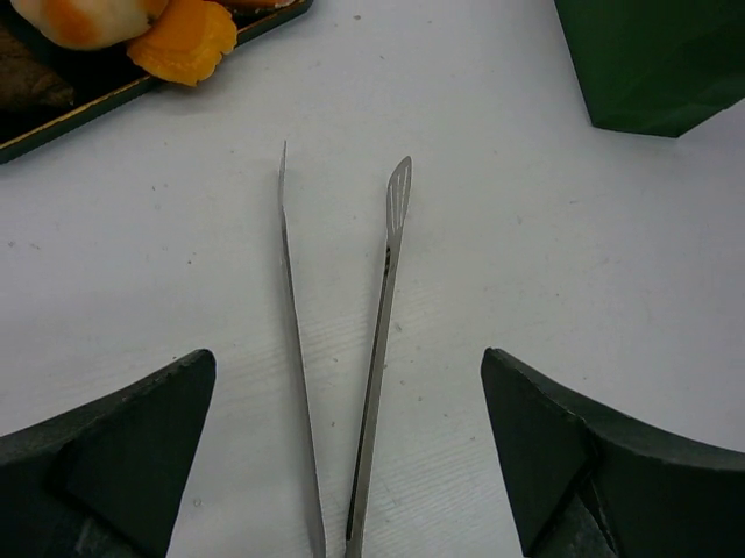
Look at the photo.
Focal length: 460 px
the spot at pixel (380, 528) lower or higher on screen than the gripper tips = lower
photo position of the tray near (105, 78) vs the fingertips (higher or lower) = higher
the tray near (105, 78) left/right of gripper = left
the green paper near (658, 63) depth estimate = 13.6 in
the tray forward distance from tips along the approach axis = 8.8 in
